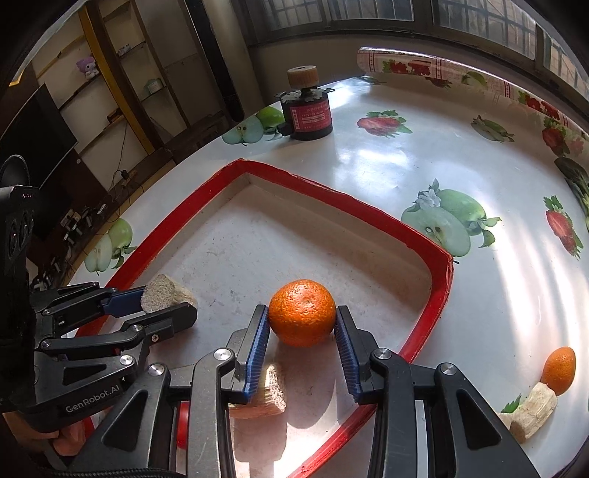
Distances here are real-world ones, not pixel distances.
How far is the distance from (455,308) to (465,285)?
0.020 metres

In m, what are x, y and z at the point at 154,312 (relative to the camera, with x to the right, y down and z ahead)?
(-0.090, 0.036, 0.115)

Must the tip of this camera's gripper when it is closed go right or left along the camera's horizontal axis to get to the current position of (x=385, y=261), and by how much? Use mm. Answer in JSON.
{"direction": "right", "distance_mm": 56}

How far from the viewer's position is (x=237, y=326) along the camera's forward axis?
140 millimetres

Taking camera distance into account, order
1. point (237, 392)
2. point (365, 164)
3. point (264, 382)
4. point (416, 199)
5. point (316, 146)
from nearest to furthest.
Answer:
point (237, 392)
point (264, 382)
point (416, 199)
point (365, 164)
point (316, 146)

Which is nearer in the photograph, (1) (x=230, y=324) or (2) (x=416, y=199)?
(1) (x=230, y=324)

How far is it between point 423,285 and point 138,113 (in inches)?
79.93

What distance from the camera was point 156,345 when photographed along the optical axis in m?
0.142

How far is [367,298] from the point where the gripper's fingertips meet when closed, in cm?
4.2

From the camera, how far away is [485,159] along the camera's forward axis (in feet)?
0.607

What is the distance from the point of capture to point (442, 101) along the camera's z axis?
28.1cm

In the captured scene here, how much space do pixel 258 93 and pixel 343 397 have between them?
2.020m

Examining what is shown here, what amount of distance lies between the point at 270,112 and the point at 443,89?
32.3 cm

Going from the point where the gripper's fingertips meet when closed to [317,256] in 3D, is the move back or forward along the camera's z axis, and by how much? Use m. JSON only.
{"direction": "forward", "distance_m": 0.028}

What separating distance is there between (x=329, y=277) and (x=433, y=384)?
96mm

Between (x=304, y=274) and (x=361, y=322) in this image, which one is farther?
(x=304, y=274)

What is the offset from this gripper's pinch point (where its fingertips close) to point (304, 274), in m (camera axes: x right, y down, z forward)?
(0.001, -0.022, 0.022)

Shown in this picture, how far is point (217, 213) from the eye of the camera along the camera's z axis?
0.682ft

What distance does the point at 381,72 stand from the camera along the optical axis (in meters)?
0.292

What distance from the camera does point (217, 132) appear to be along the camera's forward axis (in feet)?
4.172

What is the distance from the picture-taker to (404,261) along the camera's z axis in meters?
0.137

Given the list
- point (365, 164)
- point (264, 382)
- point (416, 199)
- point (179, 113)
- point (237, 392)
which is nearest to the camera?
point (237, 392)

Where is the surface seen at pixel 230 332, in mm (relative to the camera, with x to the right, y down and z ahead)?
(-46, 53, 139)

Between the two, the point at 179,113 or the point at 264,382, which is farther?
the point at 179,113

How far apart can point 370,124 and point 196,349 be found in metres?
0.310

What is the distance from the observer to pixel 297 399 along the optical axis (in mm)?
110

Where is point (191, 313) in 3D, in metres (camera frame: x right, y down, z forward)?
(-0.073, 0.041, 0.137)
